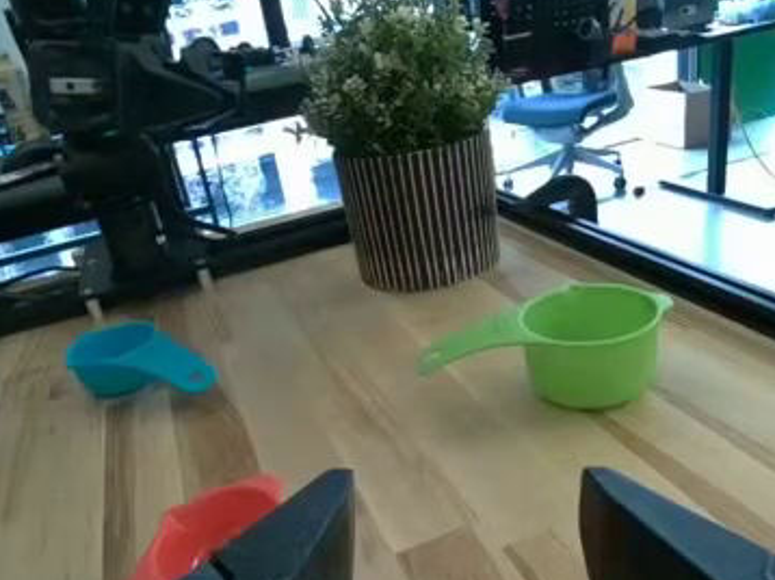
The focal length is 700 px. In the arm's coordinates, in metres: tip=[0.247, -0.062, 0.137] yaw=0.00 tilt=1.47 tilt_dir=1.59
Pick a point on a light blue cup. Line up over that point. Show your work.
Light blue cup: pixel (124, 356)
Going straight down, the gripper lands: below the picture
Offset right in the picture ~ -0.231 m
Offset up in the picture ~ 0.356 m
Picture right, in the arm's axes = (cos(yaw), sin(yaw)) = (cos(0.00), sin(0.00)) = (1.000, 0.000)
Picture up, in the arm's axes = (-sin(yaw), cos(yaw)) = (0.000, 1.000)
Move = offset right * picture right + offset up * picture up = -0.231 * (1.000, 0.000) + 0.356 * (0.000, 1.000) = (-0.231, 0.356) m
Goal = tip + move = (0.247, -0.062) + (-0.231, 0.356) = (0.016, 0.294) m
Length of the move = sqrt((-0.231)**2 + 0.356**2) = 0.424 m
Lined up before the move (within 0.02 m)? 0.424 >= 0.02, so no
